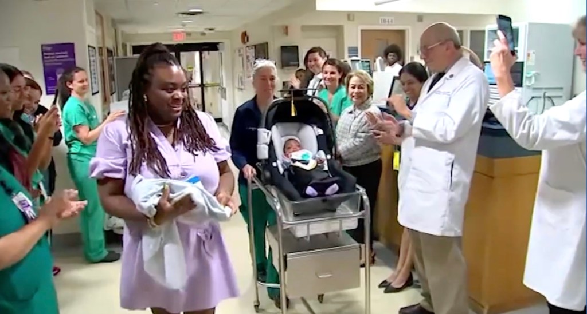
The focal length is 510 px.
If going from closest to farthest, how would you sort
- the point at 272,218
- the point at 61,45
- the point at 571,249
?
1. the point at 571,249
2. the point at 272,218
3. the point at 61,45

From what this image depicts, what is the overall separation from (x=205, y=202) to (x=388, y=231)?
258cm

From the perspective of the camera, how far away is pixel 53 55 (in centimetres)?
401

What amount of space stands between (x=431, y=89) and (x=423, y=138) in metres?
0.26

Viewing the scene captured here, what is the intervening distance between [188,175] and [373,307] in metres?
1.75

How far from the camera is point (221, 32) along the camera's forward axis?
39.8ft

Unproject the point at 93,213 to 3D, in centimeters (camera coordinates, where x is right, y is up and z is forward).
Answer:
(-147, -42, 375)

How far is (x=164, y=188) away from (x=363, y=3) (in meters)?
6.18

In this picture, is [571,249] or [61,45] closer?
[571,249]

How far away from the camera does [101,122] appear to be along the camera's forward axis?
15.2 feet

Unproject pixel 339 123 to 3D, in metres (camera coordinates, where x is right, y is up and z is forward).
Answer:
(0.31, 0.23, 3.48)

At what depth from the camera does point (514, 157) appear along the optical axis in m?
2.68

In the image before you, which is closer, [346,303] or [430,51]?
[430,51]

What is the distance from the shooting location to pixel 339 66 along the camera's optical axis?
13.8ft

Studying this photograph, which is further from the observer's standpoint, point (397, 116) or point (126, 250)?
point (397, 116)

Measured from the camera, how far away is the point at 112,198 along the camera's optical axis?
5.49ft

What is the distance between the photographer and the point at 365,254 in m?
2.46

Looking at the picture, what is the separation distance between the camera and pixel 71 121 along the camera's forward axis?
359 cm

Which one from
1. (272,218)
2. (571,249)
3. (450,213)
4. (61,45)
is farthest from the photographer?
(61,45)

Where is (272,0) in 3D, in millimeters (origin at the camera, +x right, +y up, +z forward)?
(-264, 1979, 6445)

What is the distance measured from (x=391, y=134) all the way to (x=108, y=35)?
5702 millimetres

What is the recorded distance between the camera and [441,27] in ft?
7.64

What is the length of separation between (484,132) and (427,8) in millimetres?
5358
